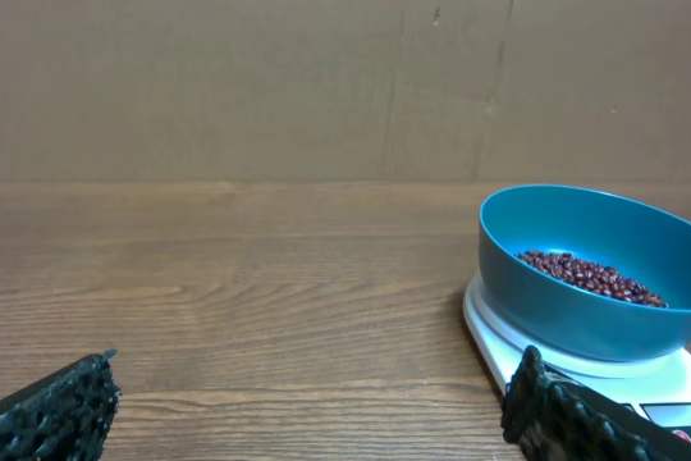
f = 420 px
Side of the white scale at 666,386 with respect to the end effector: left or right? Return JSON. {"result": "right"}
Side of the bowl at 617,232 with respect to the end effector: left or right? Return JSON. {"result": "right"}
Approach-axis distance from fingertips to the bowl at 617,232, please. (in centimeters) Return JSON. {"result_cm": 24.4}
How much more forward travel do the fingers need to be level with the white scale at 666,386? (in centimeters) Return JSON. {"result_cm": 13.4}
